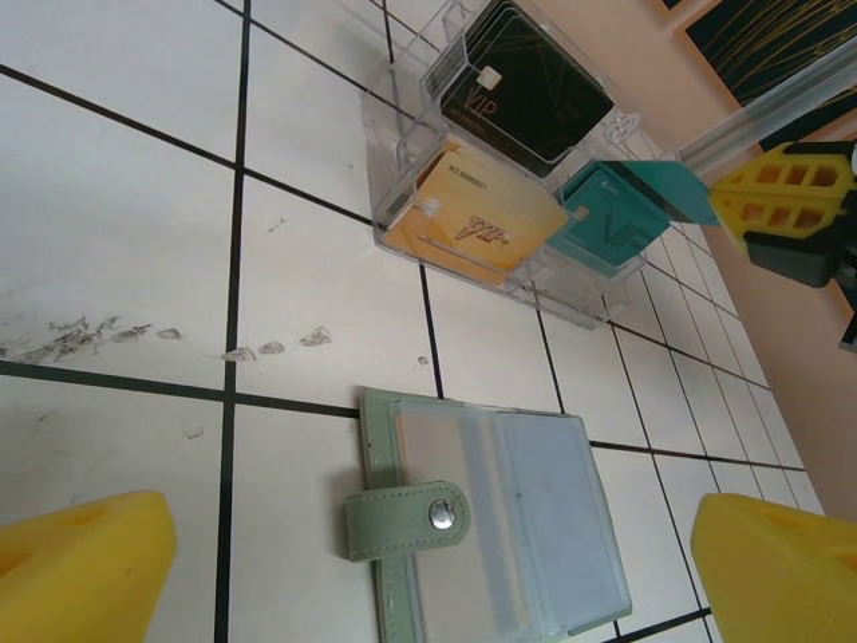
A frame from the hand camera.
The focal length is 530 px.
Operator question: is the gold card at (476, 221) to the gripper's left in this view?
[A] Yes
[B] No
[B] No
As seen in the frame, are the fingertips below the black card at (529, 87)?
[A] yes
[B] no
[A] yes
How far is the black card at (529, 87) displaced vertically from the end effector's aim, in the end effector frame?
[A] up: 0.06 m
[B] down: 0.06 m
[A] up: 0.06 m
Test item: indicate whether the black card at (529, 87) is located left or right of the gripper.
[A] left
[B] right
[B] right
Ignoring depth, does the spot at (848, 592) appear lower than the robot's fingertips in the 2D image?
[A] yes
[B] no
[A] yes
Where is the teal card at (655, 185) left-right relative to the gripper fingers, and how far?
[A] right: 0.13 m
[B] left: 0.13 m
[A] right: 0.13 m
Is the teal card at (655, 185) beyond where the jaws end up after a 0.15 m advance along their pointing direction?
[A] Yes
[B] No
[A] Yes
